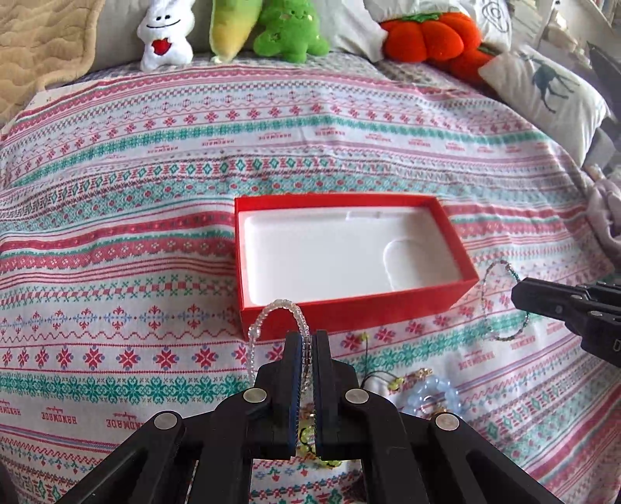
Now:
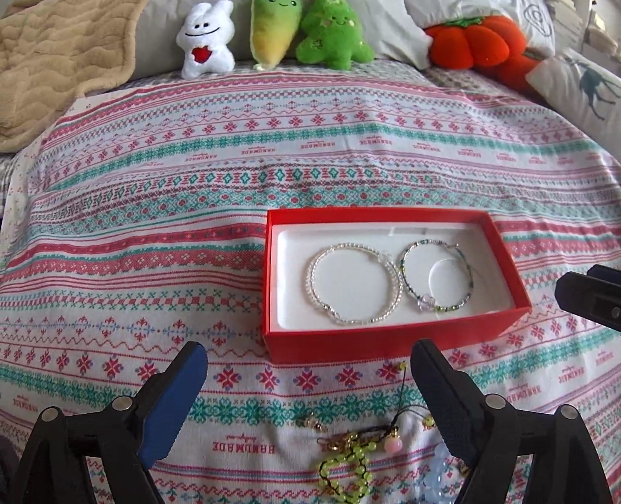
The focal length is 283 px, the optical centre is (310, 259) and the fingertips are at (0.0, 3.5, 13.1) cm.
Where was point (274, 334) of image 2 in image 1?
[249, 310]
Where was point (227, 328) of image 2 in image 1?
[200, 311]
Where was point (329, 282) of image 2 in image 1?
[292, 262]
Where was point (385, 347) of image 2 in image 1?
[347, 319]
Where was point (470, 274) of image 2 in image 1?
[421, 252]
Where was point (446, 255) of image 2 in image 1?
[399, 236]
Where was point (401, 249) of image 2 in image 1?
[357, 231]
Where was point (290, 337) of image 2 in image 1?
[262, 311]
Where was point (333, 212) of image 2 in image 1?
[292, 199]
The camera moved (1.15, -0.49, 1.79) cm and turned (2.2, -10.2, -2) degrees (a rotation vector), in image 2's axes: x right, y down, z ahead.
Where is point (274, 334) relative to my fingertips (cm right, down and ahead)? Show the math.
In image 1: (249, 310)
Lens distortion: small
Corrected for the turn = (249, 310) rotated by (-2.2, 10.2, 2) degrees = (298, 319)
Parallax in x = 298 - 274 = 24 px
Pixels from centre = 298 - 310 = -12 px
Depth = (focal length * move right - pixels from centre * move ahead) / parallax = (283 * 1.15 - (-12) * 1.79) / 24 = (325.45 - (-21.48)) / 24 = 346.93 / 24 = 14.5 cm
Right of the camera = (x - centre x) * depth / focal length = (274 - 310) * 14.5 / 283 = -1.8 cm
Down from the camera = (y - centre y) * depth / focal length = (334 - 259) * 14.5 / 283 = 3.8 cm
From the fingertips = (right, down, depth) - fingertips = (-1.8, 3.8, 14.5) - (0.0, 3.5, 13.1) = (-1.8, 0.3, 1.4) cm
Between the fingers? maybe
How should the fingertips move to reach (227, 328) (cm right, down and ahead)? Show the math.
In image 1: (200, 311)
Lens distortion: too large to triangulate
Depth ≈ 19.0 cm
Right of the camera ≈ -5.9 cm
Down from the camera ≈ 4.9 cm
From the fingertips = (right, down, depth) - fingertips = (-5.9, 4.9, 19.0) - (0.0, 3.5, 13.1) = (-5.9, 1.4, 5.9) cm
Between the fingers? no
